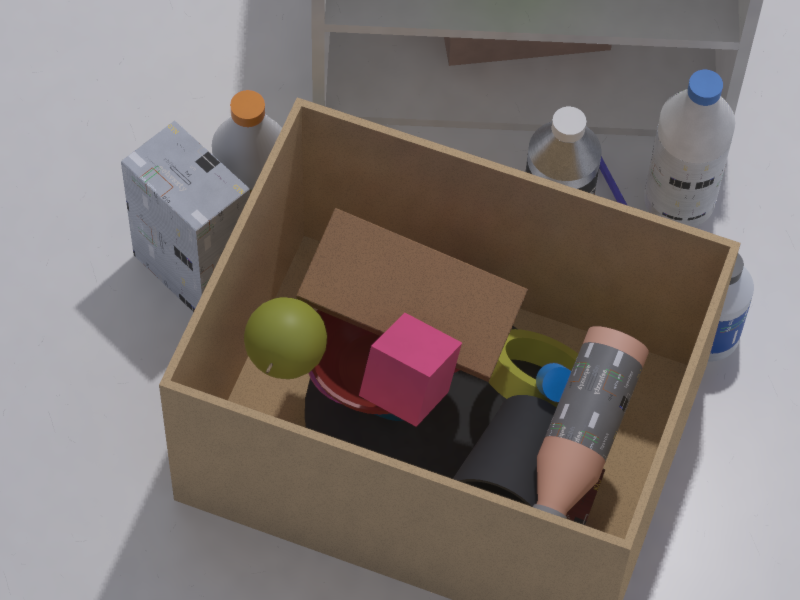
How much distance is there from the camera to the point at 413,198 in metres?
2.20

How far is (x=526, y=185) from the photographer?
211.9cm

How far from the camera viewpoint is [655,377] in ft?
7.44

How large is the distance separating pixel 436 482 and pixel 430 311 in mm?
177

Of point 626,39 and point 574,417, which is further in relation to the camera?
point 626,39

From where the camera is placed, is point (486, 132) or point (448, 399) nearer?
point (448, 399)

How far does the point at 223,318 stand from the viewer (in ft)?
6.96

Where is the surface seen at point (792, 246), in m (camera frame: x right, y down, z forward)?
(0.369, -0.050, 2.343)

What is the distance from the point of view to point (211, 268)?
221.9cm

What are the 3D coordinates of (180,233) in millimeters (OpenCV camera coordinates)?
(-192, -58, 2180)

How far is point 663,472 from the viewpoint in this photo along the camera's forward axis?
2.10 metres

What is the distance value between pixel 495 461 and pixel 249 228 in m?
0.29

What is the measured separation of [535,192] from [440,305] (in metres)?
0.13

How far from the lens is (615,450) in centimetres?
223.0

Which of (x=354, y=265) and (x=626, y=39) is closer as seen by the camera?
(x=354, y=265)

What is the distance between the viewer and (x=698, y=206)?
231.8cm

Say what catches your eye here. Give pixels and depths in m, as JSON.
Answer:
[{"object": "cylinder", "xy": [552, 380], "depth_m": 2.123}, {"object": "box", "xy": [180, 209], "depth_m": 2.155}]

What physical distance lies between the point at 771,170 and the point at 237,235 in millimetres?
583
